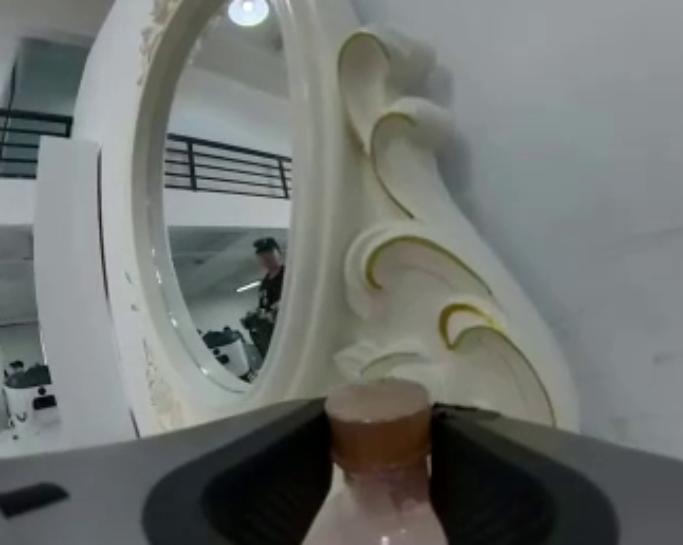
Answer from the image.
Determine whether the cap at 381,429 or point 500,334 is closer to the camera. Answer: the cap at 381,429
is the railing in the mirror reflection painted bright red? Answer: No, it's black
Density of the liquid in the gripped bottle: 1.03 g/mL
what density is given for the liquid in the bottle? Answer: 1.03 g/mL
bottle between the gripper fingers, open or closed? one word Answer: Closed
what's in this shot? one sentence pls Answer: A gripper holds a bottle with a brownish cap in front of an ornate cream mirror with gold trim, which reflects a person and a black railing.
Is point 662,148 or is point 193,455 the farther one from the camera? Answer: point 662,148
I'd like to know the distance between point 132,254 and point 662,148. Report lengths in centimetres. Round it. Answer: 70 cm
